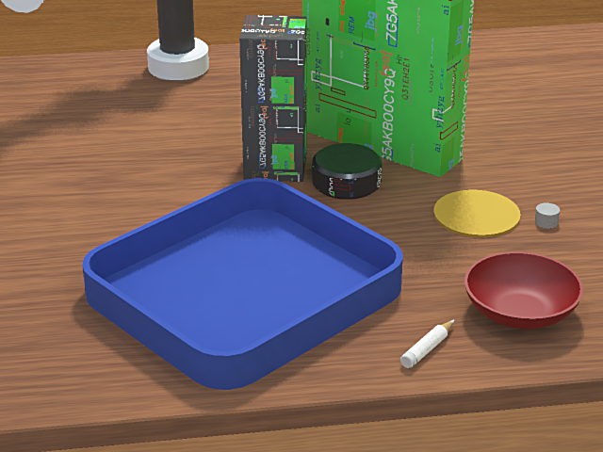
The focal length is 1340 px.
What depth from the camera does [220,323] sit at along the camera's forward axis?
4.557ft

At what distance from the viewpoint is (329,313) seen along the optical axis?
1.35m

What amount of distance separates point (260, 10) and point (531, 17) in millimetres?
868

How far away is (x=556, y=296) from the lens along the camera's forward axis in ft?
4.66

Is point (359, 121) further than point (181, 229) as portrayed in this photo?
Yes

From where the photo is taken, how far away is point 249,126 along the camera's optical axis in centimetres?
160.5

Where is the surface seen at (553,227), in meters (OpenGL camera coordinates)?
(0.292, -0.002, -1.551)

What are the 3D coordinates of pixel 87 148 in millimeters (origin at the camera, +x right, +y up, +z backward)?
(-275, 100, -1715)

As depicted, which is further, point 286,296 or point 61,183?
point 61,183

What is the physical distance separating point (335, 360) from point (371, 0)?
1.568 feet

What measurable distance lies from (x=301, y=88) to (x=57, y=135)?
1.196ft

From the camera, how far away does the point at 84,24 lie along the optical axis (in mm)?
4222

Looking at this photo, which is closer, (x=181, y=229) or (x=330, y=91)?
(x=181, y=229)

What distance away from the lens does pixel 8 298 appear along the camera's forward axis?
4.698 feet

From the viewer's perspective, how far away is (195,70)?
1.88 m

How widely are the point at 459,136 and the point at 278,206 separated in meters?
0.26

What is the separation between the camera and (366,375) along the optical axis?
4.334ft
